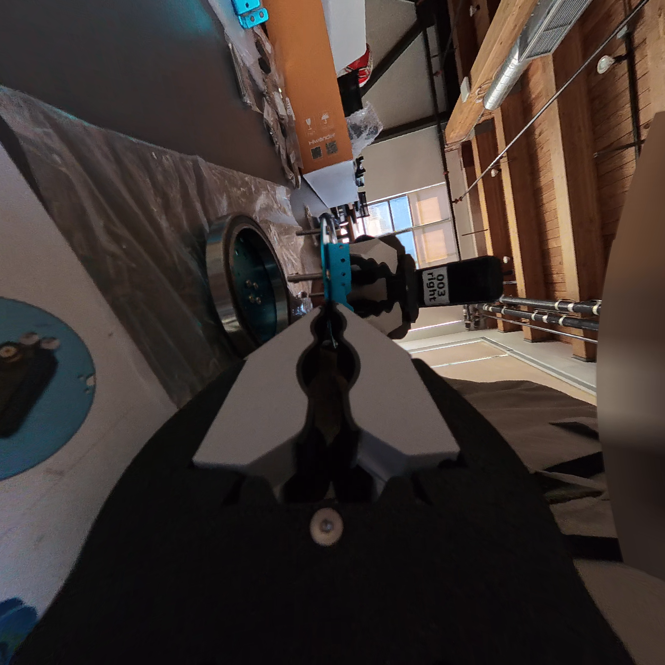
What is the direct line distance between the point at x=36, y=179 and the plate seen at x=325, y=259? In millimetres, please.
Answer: 109 millimetres.
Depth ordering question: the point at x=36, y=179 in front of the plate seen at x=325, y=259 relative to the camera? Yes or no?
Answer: Yes.
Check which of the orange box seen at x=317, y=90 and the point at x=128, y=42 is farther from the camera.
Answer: The orange box seen at x=317, y=90.
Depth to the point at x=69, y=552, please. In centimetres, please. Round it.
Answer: 7 centimetres.
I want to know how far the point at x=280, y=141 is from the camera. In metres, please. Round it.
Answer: 0.35 metres.
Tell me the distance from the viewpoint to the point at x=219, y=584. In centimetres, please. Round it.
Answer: 4 centimetres.
